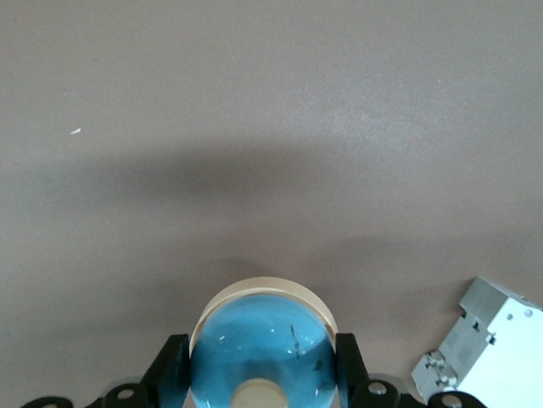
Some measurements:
What's the distance to the white circuit breaker at x=509, y=369 from the camera position? Use a full sentence.
The range from the camera to the white circuit breaker at x=509, y=369 is 7.6 inches.
What's the camera depth reading for the spot at pixel x=494, y=48? Use a full sentence.
The distance from the camera to the spot at pixel x=494, y=48 comes out to 8.0 inches.
How much distance lies between the spot at pixel x=328, y=71 and the white circuit breaker at x=509, y=369, point to point? Use a full sentence.
The estimated distance from the white circuit breaker at x=509, y=369 to the spot at pixel x=328, y=71 is 7.1 inches.
